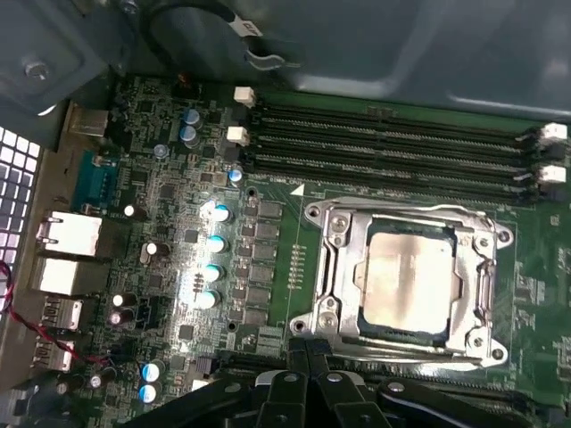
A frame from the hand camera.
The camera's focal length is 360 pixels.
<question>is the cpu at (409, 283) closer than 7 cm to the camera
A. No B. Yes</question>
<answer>A</answer>
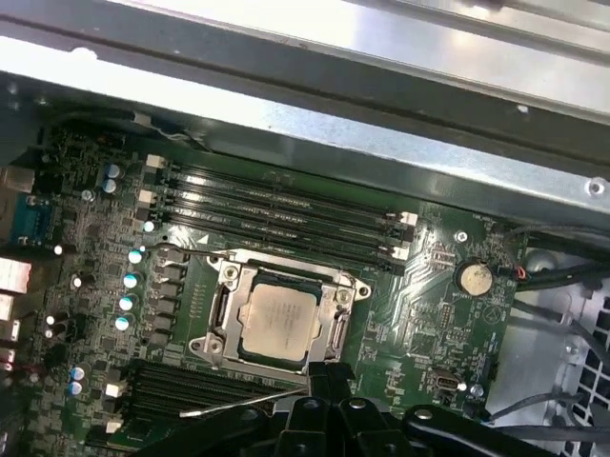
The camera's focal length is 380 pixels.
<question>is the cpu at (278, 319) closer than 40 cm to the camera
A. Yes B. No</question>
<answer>A</answer>
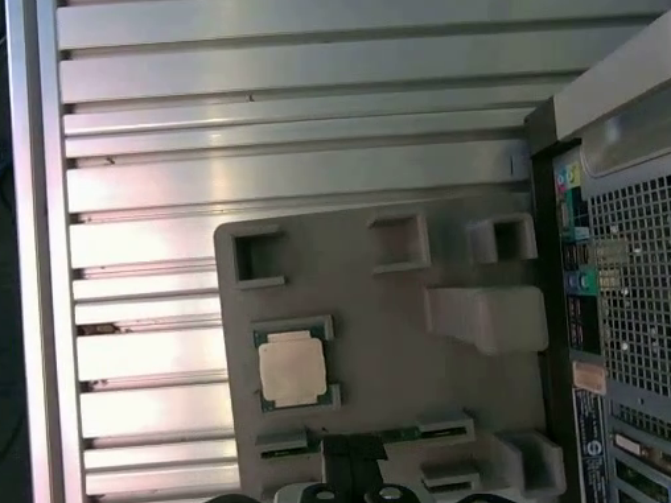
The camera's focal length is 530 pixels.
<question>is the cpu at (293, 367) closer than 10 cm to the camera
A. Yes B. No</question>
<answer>B</answer>
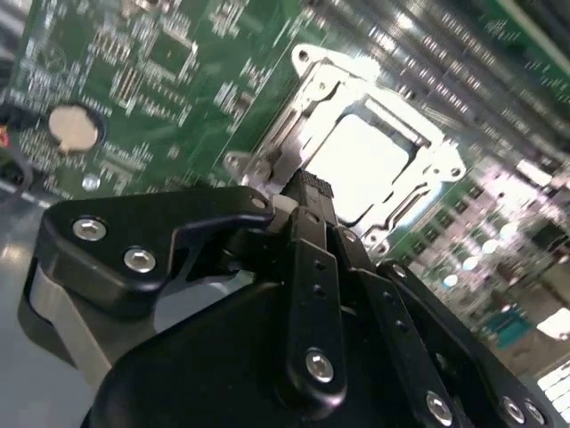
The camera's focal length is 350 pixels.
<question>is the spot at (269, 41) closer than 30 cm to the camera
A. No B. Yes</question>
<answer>B</answer>
